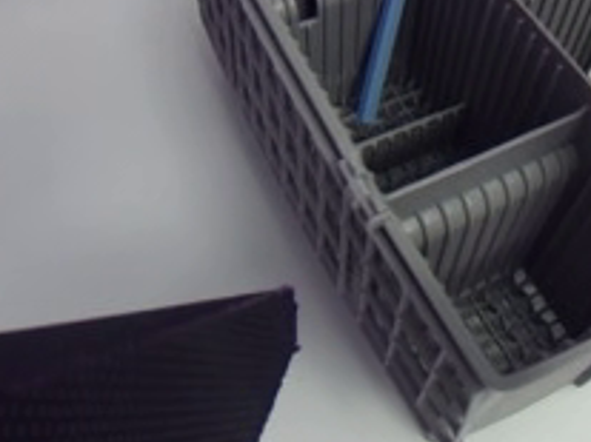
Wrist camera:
<question>Range to the spot at pixel (87,235)? Spell it out.</question>
<answer>twenty-nine centimetres</answer>
<question>Who's farther from the camera here, the spot at pixel (481,226) or the spot at pixel (152,340)?</question>
<answer>the spot at pixel (481,226)</answer>
<question>Estimate how far from the lens the spot at pixel (449,366) is. Spell it out.</question>
<answer>fifteen centimetres</answer>
<question>Tell me the distance from the viewpoint to the spot at pixel (506,84). Spell it out.</question>
<answer>twenty-one centimetres</answer>
<question>Along the viewing direction, how far away is the spot at pixel (244,335)? Spell it out.</question>
<answer>ten centimetres</answer>
<question>Find the depth of the spot at pixel (304,81). Spell it out.</question>
<answer>eighteen centimetres</answer>
<question>For the log: distance between the spot at pixel (87,235) and the spot at pixel (304,81)? Spell it out.</question>
<answer>sixteen centimetres</answer>
<question>Can you measure the spot at pixel (481,226) to the spot at pixel (449,366)? Spell it out.</question>
<answer>six centimetres</answer>
